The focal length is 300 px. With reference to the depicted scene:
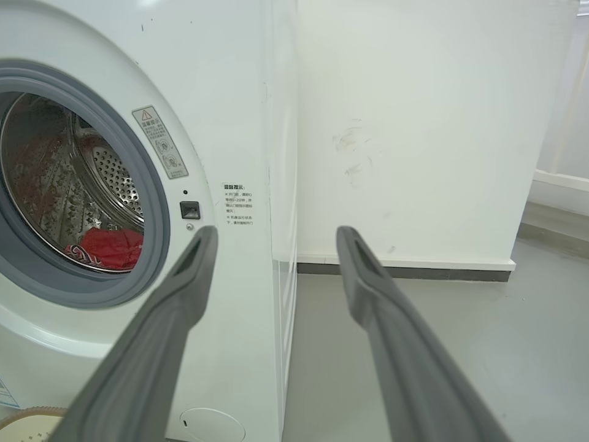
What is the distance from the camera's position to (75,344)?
1.531 ft

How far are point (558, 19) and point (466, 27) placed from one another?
0.699 feet

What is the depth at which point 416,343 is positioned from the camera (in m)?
0.070

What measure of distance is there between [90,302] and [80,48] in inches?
13.78

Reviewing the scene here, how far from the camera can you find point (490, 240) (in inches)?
38.12

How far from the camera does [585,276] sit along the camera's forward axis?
103.9 centimetres

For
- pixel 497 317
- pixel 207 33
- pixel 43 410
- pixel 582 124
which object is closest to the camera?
pixel 207 33

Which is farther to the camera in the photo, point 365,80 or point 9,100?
point 365,80

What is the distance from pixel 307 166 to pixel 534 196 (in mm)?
1125

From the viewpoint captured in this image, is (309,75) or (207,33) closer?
(207,33)

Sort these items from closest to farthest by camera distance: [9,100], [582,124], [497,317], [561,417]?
[9,100] < [561,417] < [497,317] < [582,124]

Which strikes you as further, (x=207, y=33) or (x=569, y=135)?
(x=569, y=135)

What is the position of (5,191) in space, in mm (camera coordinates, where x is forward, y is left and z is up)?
(463, 490, 49)

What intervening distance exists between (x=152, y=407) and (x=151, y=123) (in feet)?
1.057

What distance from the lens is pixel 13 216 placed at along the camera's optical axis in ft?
1.539

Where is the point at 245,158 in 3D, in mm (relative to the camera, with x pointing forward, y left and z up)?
(305, 50, 64)

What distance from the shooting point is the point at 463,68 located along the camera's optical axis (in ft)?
2.594

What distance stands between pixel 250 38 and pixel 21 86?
0.897 ft

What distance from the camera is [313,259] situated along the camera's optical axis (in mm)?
1050

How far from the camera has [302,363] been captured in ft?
2.419

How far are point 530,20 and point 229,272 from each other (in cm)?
92.8

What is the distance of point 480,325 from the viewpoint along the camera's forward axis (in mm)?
855

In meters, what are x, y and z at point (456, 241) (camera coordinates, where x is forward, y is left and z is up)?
(0.977, -0.507, -0.064)
